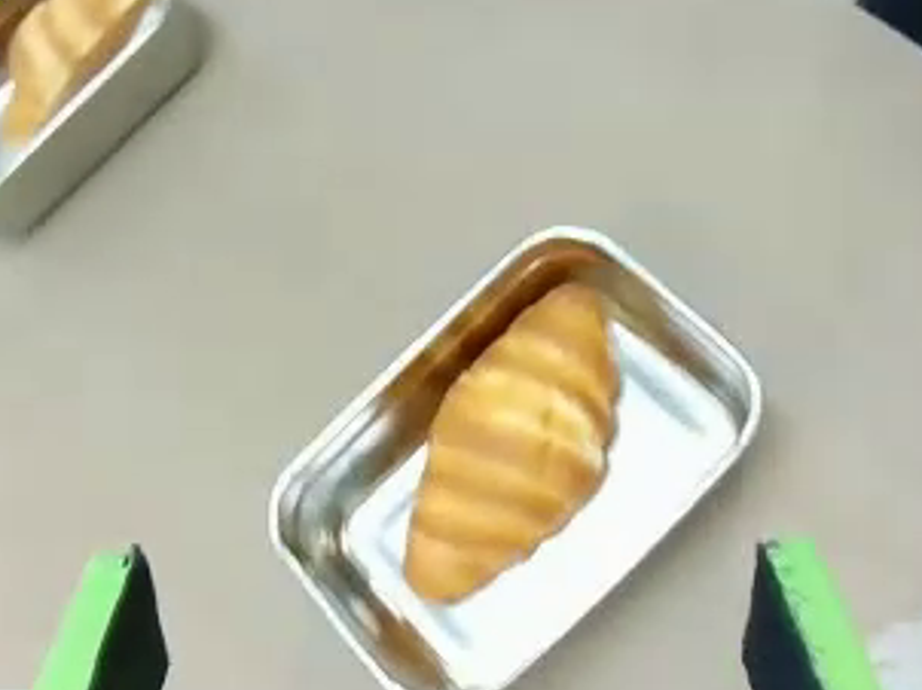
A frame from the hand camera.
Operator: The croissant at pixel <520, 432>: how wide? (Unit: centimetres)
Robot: Probably around 7.1 centimetres.
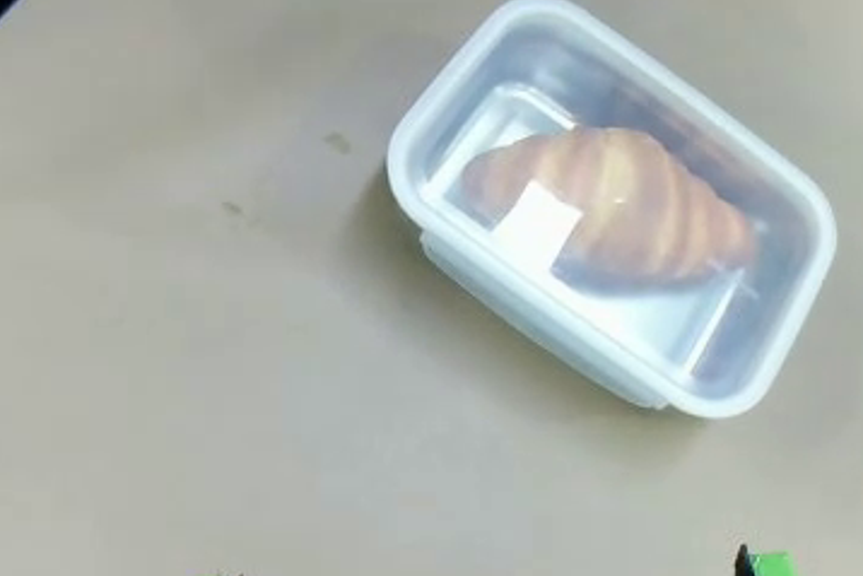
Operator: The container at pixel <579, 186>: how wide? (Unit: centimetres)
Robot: Probably around 13.6 centimetres.
